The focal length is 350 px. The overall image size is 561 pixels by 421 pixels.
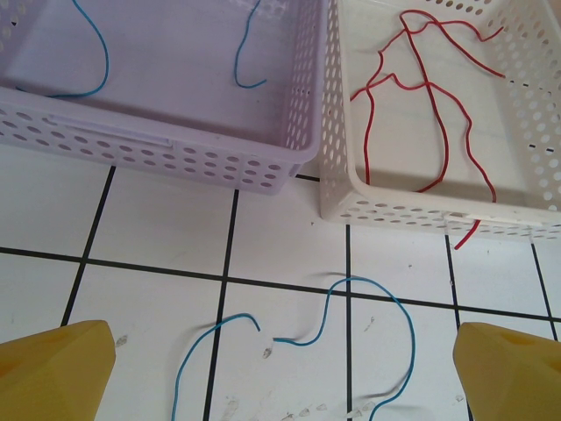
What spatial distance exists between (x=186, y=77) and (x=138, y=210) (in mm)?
137

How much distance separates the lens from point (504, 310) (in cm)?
30.6

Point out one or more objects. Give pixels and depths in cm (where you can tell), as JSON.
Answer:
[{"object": "lilac basket", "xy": [175, 158], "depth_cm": 24.7}, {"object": "loose blue cable", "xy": [352, 279]}, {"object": "red cable", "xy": [410, 89]}]

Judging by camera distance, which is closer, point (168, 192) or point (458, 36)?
point (168, 192)

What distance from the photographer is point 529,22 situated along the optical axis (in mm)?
394

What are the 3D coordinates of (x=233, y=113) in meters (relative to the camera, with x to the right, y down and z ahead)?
(-0.041, -0.090, 0.317)

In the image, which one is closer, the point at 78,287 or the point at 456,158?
the point at 78,287

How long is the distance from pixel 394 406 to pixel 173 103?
11.94 inches

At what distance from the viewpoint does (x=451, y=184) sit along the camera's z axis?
0.345m

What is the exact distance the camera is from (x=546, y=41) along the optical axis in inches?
14.58

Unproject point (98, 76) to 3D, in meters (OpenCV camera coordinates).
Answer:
(-0.157, -0.118, 0.299)

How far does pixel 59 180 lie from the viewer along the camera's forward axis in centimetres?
26.0

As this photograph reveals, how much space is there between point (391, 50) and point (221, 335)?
0.363 meters

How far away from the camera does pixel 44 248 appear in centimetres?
23.9

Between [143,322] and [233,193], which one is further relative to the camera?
[233,193]

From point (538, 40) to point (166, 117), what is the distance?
0.407 meters

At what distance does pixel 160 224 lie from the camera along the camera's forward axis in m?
0.264

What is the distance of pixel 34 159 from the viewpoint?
26.1 centimetres
